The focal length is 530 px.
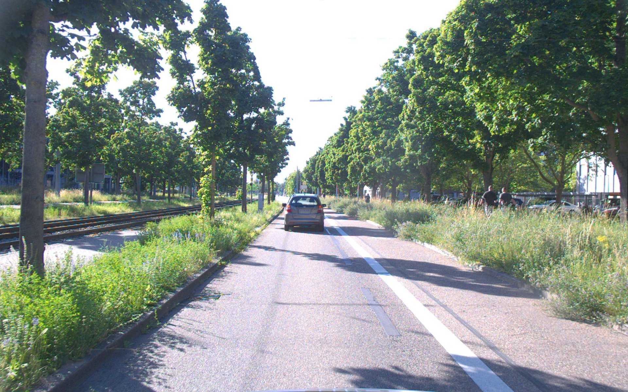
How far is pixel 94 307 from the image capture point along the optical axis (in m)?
4.83

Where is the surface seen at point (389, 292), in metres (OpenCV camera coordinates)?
(1.11, 1.51, 8.36)

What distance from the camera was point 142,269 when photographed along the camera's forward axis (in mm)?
7370

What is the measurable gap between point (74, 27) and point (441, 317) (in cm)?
554

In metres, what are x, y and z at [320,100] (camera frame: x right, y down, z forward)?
(0.07, -6.32, 37.76)

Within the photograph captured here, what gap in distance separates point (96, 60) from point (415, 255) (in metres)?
8.60

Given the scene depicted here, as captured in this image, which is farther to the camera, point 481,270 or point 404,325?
point 481,270

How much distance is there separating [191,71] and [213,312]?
35.5 ft

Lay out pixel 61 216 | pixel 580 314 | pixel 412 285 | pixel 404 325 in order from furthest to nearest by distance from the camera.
pixel 61 216, pixel 412 285, pixel 580 314, pixel 404 325

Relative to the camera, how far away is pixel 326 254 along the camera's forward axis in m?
13.6

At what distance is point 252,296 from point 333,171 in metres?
69.6

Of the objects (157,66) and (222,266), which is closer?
(157,66)

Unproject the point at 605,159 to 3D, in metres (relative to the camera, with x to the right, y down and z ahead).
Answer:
(10.39, -1.14, 19.14)

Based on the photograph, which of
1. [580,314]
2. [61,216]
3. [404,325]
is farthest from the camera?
[61,216]

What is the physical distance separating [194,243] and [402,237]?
9203 mm

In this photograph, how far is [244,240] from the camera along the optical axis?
15.5 metres

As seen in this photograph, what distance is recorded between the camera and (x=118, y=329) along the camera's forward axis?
516 centimetres

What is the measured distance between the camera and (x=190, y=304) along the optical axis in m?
7.54

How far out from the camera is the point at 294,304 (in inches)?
294

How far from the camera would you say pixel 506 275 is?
9.90 metres

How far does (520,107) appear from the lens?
19115 millimetres

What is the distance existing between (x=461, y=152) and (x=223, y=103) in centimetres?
1798
